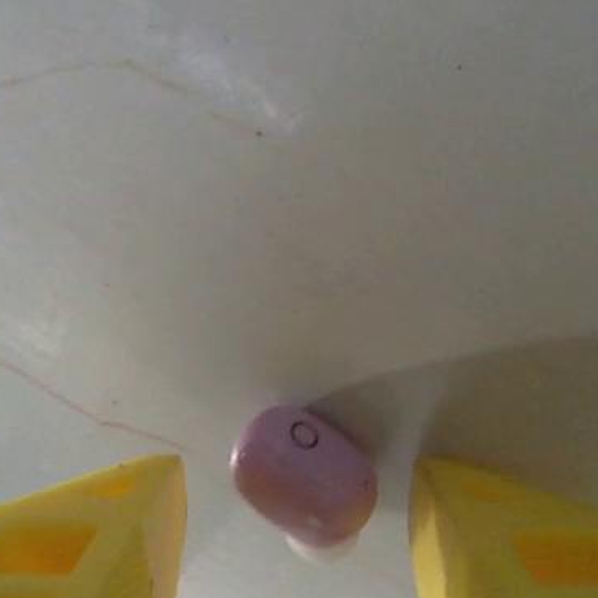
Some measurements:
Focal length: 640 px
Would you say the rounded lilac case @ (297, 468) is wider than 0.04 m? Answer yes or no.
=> no
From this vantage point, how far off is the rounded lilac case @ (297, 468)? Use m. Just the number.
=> 0.089
